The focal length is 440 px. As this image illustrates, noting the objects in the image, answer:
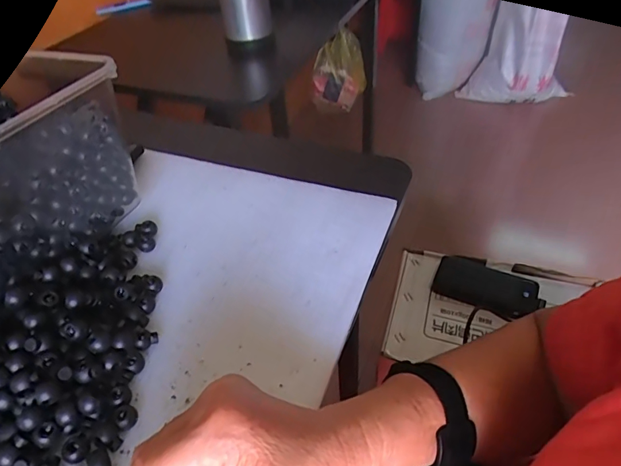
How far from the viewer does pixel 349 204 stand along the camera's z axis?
435mm

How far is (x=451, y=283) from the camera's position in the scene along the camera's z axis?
2.385ft

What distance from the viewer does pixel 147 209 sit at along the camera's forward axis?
0.433 m

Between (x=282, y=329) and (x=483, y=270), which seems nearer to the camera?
(x=282, y=329)

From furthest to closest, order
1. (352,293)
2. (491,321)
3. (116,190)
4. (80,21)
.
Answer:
(80,21) → (491,321) → (116,190) → (352,293)

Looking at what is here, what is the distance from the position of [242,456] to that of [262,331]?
0.457ft

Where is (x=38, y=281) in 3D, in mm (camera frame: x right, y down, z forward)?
(-208, 37, 338)

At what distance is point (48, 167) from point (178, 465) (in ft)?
0.800

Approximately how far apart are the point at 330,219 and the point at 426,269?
410 mm

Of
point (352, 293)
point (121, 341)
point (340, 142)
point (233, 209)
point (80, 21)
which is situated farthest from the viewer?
point (340, 142)

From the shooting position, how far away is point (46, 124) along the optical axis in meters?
0.392

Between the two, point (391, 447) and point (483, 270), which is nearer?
point (391, 447)

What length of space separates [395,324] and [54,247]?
48.9 cm

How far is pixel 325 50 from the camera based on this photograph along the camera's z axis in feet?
3.851

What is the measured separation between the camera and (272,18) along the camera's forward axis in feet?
2.370

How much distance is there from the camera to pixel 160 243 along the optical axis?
41.3 centimetres

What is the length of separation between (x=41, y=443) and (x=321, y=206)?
0.288 metres

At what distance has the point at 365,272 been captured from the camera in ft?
1.219

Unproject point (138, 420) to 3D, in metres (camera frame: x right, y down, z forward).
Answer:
(-0.115, 0.125, 0.295)

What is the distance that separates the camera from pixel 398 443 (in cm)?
25.6

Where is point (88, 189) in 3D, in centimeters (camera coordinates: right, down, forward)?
(-18.8, -3.7, 37.4)

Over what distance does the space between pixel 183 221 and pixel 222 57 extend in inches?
18.00

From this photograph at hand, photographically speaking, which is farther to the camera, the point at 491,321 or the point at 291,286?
the point at 491,321
